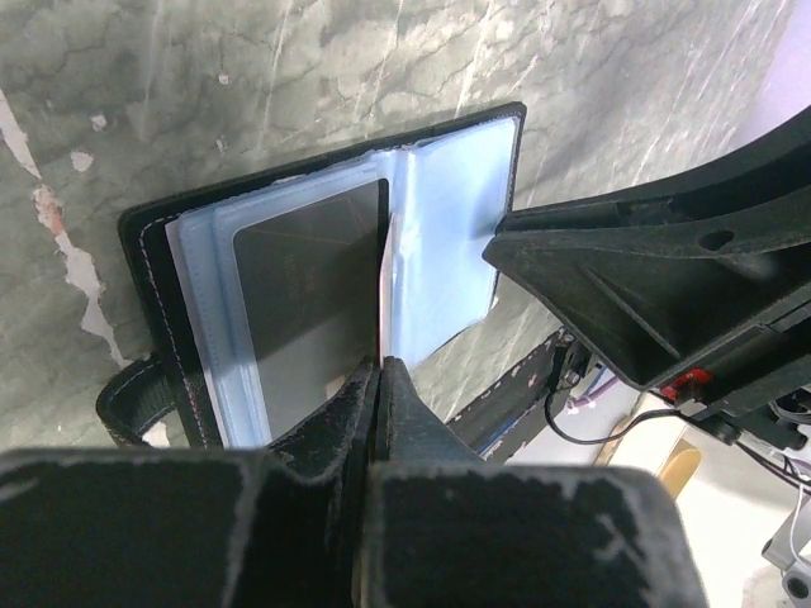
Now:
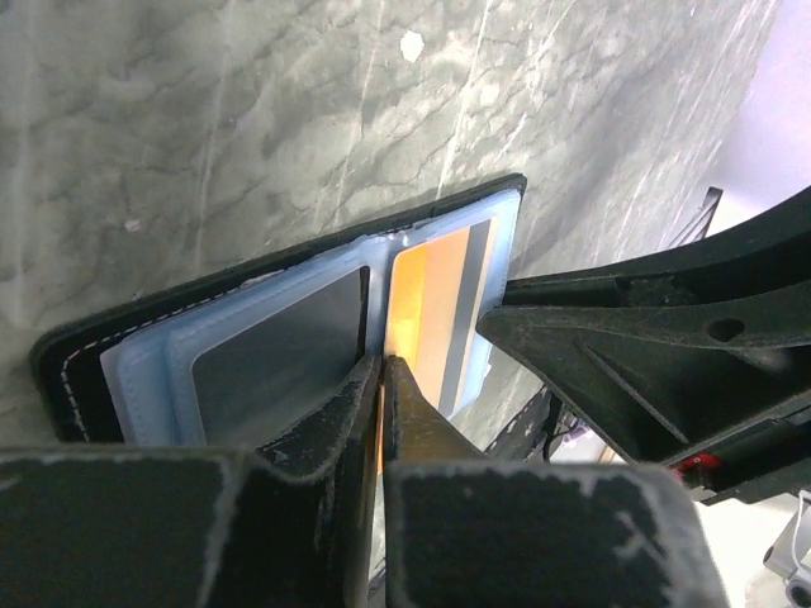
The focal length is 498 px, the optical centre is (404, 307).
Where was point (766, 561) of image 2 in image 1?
[764, 553]
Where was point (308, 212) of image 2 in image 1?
[350, 101]
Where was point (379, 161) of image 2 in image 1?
[409, 70]
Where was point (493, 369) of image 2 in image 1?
[500, 302]
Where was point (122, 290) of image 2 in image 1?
[211, 131]
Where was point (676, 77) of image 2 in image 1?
[685, 50]
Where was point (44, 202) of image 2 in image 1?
[169, 45]
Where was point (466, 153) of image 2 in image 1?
[483, 81]
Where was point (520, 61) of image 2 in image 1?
[532, 4]
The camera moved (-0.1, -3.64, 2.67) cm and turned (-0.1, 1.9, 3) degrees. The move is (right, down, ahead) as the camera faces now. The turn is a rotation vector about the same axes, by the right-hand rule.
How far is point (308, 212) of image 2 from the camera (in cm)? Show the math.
In image 1: (350, 101)
Lens distortion: small
Without the rotation = (350, 101) rotated by (0.1, -1.9, -3) degrees = (322, 103)
Shift in y = 103 - 212 = -109 px
Pixels from centre = 103 - 307 = -204 px
Depth = (focal length * move down - pixels from centre * move ahead) / shift = (498 * (-3.64) - (-204) * 2.67) / (-109) = (-1812.72 - (-544.68)) / (-109) = -1268.04 / (-109) = 11.6 cm
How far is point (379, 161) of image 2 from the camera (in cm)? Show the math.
In image 1: (409, 70)
Lens distortion: small
Without the rotation = (409, 70) rotated by (0.1, -1.9, -3) degrees = (380, 69)
Shift in y = 69 - 161 = -92 px
Pixels from centre = 69 - 307 = -238 px
Depth = (focal length * move down - pixels from centre * move ahead) / shift = (498 * (-3.64) - (-238) * 2.67) / (-92) = (-1812.72 - (-635.46)) / (-92) = -1177.26 / (-92) = 12.8 cm
